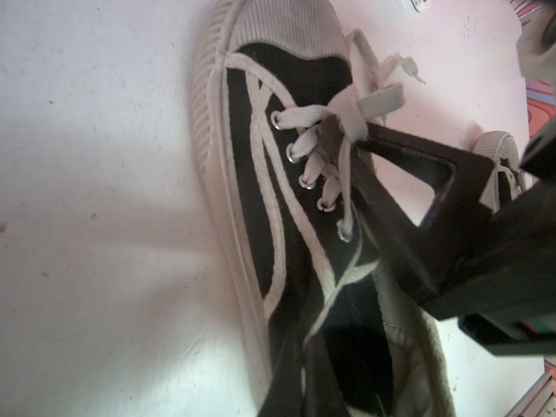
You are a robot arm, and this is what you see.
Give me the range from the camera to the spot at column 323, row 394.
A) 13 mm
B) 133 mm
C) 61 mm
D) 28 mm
C

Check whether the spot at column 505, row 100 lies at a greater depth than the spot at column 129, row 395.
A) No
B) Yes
B

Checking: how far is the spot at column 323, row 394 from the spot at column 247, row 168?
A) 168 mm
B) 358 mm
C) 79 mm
C

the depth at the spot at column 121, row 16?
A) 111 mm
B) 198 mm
A

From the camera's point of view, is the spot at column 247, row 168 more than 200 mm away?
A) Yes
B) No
B

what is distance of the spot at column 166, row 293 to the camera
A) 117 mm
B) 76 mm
A

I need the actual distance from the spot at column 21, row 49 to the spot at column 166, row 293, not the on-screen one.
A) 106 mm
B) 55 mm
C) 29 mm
A

